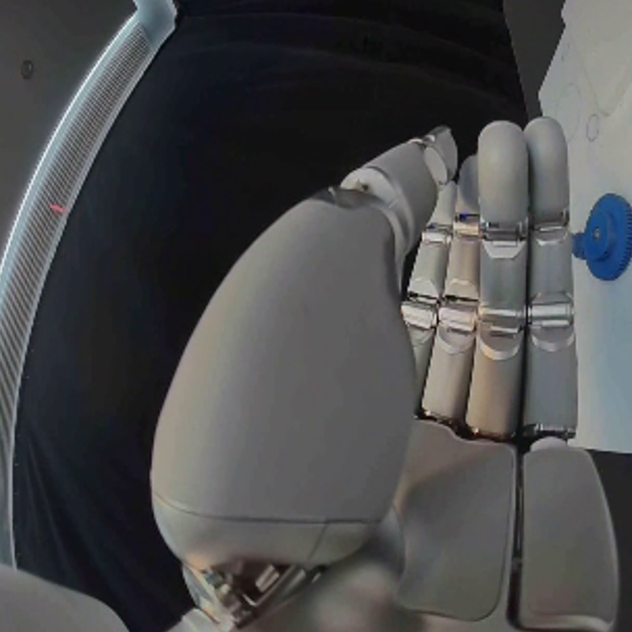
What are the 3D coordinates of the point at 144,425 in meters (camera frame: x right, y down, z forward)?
(-0.509, 0.272, 0.765)

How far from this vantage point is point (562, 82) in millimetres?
198

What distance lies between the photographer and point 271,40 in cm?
87.5

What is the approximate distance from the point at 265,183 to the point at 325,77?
13.57 inches

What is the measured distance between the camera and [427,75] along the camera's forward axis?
65.9cm

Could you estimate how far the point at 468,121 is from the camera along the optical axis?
1.972ft

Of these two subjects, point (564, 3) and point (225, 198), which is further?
point (225, 198)

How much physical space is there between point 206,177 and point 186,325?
0.364 meters

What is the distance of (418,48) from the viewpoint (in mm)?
680

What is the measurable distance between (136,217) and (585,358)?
3.835ft

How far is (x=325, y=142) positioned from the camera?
2.351 feet

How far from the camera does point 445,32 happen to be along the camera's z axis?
0.659m

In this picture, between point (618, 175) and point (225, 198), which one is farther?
point (225, 198)

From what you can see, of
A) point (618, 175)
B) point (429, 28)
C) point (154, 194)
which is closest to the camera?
point (618, 175)

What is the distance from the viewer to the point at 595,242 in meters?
0.155

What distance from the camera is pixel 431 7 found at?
0.689m

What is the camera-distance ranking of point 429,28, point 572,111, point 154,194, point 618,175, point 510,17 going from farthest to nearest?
point 154,194, point 429,28, point 510,17, point 572,111, point 618,175

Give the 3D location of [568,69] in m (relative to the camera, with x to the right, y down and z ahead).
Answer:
(0.279, -0.212, 0.179)

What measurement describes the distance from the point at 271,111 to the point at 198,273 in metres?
0.454

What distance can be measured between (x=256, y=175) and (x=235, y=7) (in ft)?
2.990

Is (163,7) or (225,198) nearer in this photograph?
(225,198)

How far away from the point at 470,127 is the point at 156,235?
97.3 centimetres

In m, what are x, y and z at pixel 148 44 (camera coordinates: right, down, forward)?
(-0.969, -1.085, 1.108)
